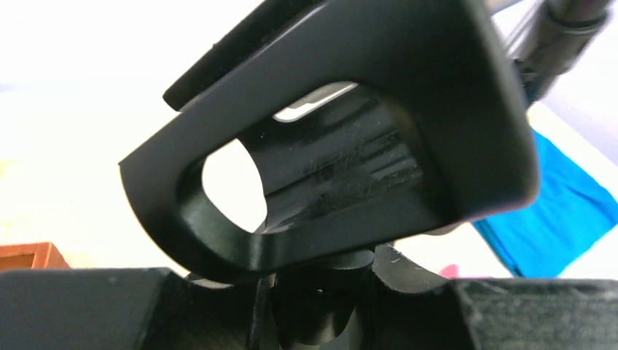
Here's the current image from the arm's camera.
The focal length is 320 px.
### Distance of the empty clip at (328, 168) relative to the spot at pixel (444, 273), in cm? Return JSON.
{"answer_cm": 29.2}

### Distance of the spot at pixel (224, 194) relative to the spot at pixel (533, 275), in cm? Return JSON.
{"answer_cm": 32.9}

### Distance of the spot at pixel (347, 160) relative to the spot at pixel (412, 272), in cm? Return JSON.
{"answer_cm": 3.3}

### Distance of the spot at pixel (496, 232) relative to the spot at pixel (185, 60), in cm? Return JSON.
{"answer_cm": 41.8}

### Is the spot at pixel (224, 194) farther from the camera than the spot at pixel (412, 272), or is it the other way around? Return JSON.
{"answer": "spot at pixel (224, 194)"}

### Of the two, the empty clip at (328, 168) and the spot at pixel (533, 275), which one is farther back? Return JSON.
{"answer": "spot at pixel (533, 275)"}

